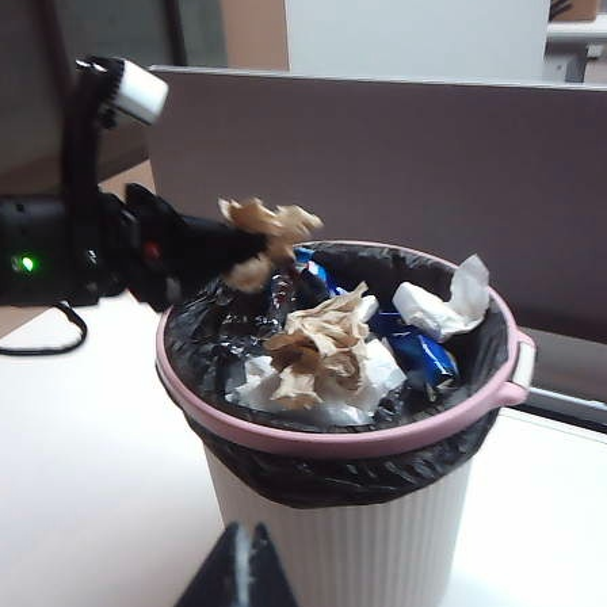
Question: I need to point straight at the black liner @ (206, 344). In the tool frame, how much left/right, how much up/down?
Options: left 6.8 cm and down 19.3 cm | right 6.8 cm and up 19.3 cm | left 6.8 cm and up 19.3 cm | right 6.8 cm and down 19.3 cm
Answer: left 6.8 cm and down 19.3 cm

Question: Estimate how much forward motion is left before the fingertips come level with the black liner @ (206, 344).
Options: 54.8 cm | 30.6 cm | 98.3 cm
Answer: 30.6 cm

